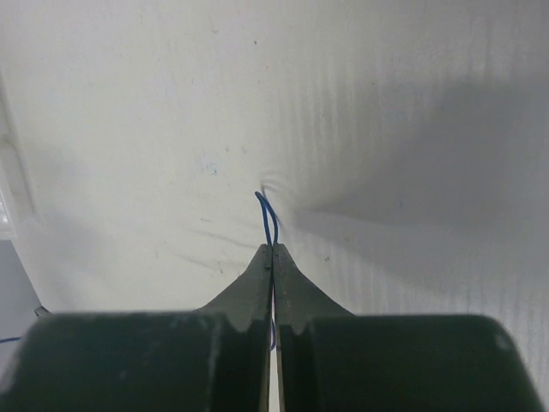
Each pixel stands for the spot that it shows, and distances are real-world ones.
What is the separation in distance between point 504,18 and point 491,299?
0.090 metres

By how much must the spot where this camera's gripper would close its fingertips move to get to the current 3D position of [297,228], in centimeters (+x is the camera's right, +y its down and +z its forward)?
(1.2, -0.9, 1.5)

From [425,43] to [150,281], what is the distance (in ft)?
0.899

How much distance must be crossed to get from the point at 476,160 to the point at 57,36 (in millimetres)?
277

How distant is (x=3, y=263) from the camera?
0.665 metres

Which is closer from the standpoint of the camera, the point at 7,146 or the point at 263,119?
the point at 263,119

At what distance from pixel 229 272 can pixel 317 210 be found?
8.8 cm

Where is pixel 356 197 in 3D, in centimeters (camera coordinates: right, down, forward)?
(3.3, -0.5, 13.7)

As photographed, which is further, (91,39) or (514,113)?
(91,39)

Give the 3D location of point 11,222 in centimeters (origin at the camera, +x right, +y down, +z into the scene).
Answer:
(-32.0, 1.5, 40.2)

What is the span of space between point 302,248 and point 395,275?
0.047m

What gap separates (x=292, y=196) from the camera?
6.24 inches

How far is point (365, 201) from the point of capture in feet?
0.443

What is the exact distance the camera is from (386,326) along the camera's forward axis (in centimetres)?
3.3

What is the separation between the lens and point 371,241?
0.140 m

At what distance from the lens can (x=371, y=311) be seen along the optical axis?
0.508 feet

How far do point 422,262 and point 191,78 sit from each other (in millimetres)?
139

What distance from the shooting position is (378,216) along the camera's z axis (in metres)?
0.134

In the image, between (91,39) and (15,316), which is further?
(15,316)

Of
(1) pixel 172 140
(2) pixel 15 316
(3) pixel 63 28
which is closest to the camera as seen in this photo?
(1) pixel 172 140

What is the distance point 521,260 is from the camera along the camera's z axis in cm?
10.8

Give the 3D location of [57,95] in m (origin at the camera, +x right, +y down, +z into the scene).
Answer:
(-0.179, -0.094, 0.272)

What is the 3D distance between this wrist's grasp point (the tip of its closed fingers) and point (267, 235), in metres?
0.031

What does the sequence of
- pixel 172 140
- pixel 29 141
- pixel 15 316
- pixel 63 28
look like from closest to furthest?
pixel 172 140 < pixel 63 28 < pixel 29 141 < pixel 15 316

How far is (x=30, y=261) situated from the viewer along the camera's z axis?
58.4 cm

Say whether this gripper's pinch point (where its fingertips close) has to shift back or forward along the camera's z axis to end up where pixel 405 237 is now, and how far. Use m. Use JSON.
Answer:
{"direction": "back", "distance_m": 0.019}

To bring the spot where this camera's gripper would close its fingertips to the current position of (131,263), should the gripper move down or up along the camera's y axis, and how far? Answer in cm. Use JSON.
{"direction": "down", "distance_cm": 3.0}
